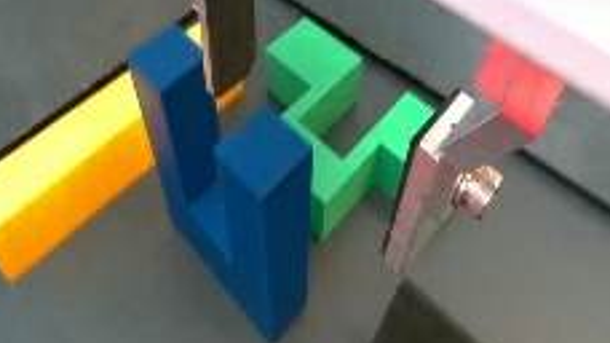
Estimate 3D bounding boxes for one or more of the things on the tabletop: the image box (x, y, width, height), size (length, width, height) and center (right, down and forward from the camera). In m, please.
blue U-shaped block: [128, 27, 185, 316], [0.098, 0.031, 0.099], [-0.043, 0.020, 0.224] m

